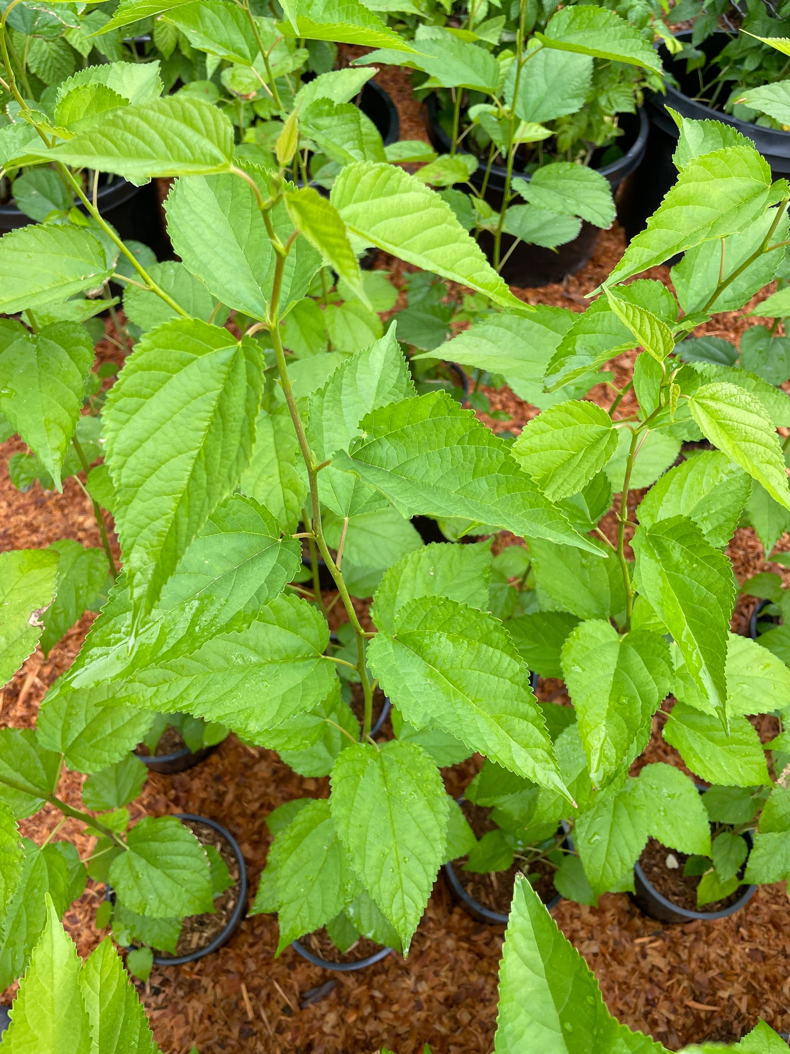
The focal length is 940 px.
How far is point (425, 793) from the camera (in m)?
0.63
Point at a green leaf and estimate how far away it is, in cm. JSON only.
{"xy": [178, 442], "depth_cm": 46.9}
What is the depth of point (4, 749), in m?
0.75
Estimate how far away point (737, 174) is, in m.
0.59
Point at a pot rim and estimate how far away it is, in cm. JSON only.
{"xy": [340, 965], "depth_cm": 96.1}
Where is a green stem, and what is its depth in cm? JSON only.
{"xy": [314, 472], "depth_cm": 57.4}
